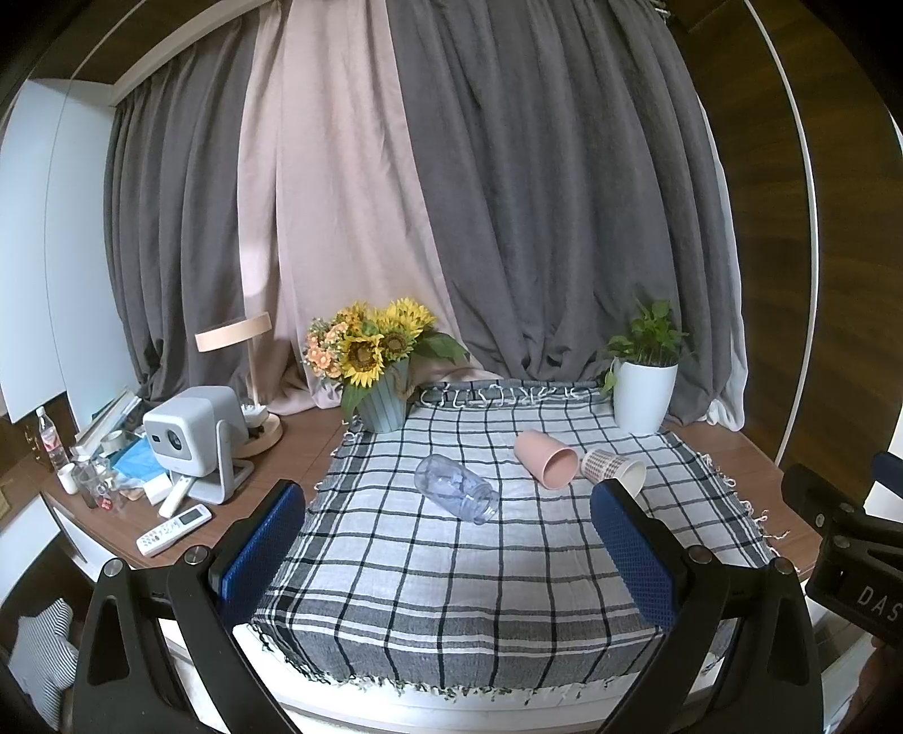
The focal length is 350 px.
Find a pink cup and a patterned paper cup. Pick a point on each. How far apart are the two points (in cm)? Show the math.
Pink cup: at (553, 462), depth ≈ 55.3 cm
Patterned paper cup: at (600, 464), depth ≈ 50.0 cm
Difference across the image ≈ 6.3 cm
Depth difference = 55.3 − 50.0 = 5.3 cm
Distance = √(difference across the image² + depth difference²) = √(6.3² + 5.3²) = 8.2 cm
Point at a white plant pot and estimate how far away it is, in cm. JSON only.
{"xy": [644, 388], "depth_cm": 60.3}
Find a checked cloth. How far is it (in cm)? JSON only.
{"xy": [393, 589], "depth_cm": 36.8}
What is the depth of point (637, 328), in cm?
57.3
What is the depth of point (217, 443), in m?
0.51
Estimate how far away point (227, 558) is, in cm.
6.5
